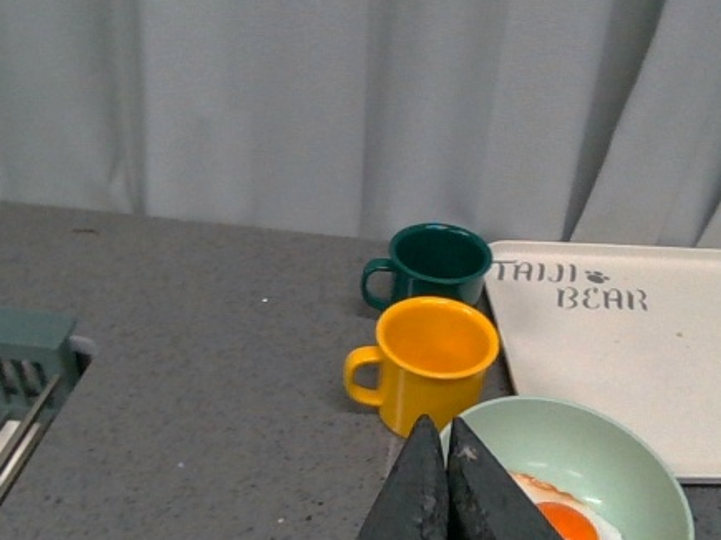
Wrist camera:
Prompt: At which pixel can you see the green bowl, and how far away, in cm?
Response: (637, 467), 35.3 centimeters

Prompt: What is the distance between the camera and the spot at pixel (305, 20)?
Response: roughly 52.5 centimeters

